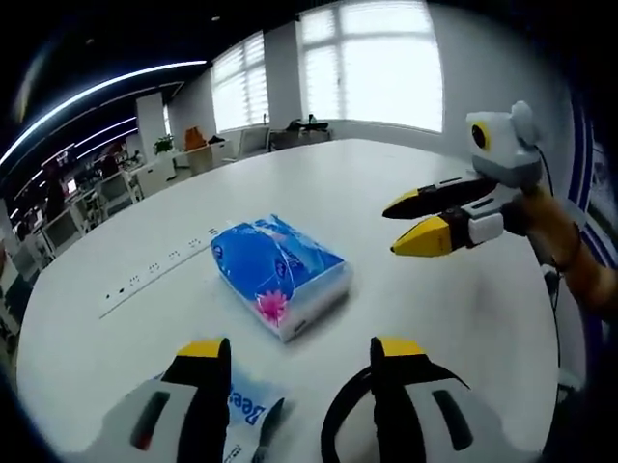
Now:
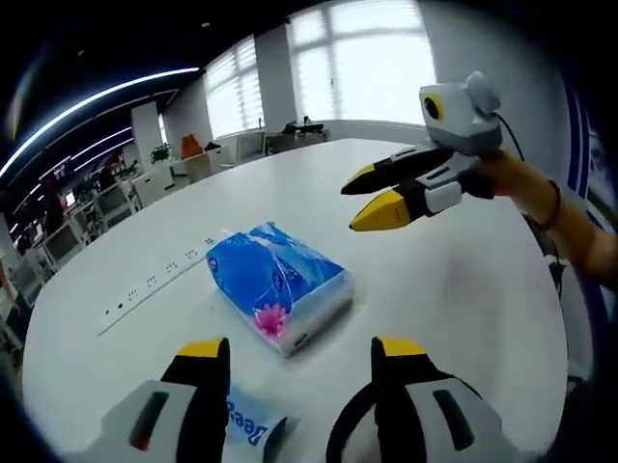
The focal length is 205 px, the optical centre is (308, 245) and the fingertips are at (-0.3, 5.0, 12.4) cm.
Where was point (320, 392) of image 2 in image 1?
[316, 375]
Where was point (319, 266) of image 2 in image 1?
[320, 256]
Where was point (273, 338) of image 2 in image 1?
[274, 322]
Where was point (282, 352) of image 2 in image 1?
[282, 337]
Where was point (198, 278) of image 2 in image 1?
[201, 265]
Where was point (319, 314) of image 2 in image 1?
[318, 302]
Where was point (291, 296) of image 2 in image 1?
[293, 283]
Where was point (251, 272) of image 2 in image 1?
[254, 260]
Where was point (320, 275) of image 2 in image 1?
[320, 264]
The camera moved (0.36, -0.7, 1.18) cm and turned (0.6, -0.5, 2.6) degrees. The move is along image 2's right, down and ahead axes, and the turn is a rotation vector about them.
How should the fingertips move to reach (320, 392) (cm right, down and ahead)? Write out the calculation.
In image 1: (316, 375)
Lens distortion: too large to triangulate
Estimated depth ≈ 13.3 cm
Right of the camera ≈ 0.9 cm
Down from the camera ≈ 11.8 cm
From the fingertips = (right, down, depth) − fingertips = (0.9, 11.8, 13.3) − (-0.3, 5.0, 12.4) = (1.2, 6.8, 0.9) cm
If I closed now, would that point be between the fingertips? no
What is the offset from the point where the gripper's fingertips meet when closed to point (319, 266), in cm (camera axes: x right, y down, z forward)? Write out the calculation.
In image 1: (320, 256)
Lens distortion: small
With the camera's turn undone = (320, 256) rotated by (-0.6, 0.5, -2.6) degrees = (322, 258)
Parallax in y = 258 − 266 = -8 px, too small to triangulate
Estimated depth ≈ 17.1 cm
Right of the camera = (x − centre x) × depth / focal length = (319 − 308) × 17.1 / 205 = 0.9 cm
Down from the camera = (y − centre y) × depth / focal length = (266 − 245) × 17.1 / 205 = 1.8 cm
From the fingertips = (right, down, depth) − fingertips = (0.9, 1.8, 17.1) − (-0.3, 5.0, 12.4) = (1.2, -3.2, 4.7) cm
If I closed now, would that point be between the fingertips? no
